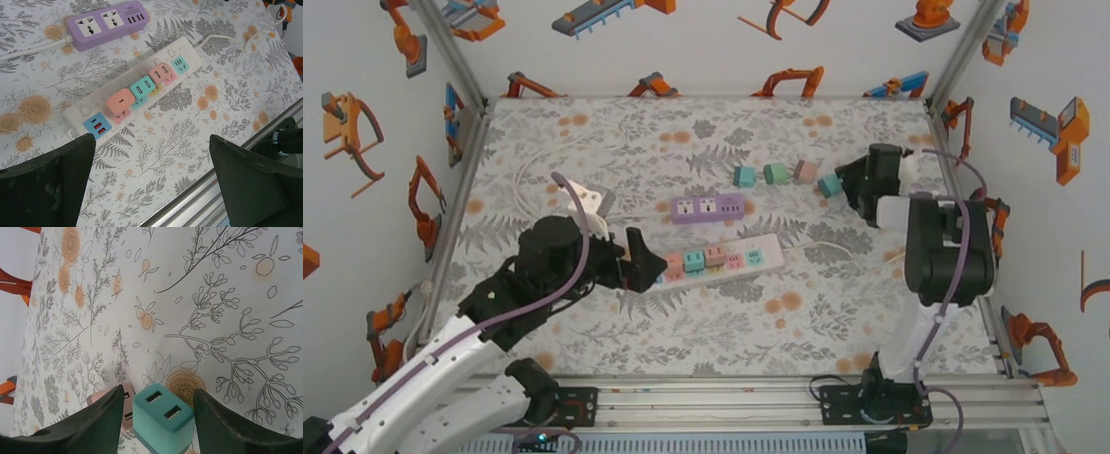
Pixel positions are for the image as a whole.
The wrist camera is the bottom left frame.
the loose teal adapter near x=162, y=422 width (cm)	5
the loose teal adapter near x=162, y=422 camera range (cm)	14
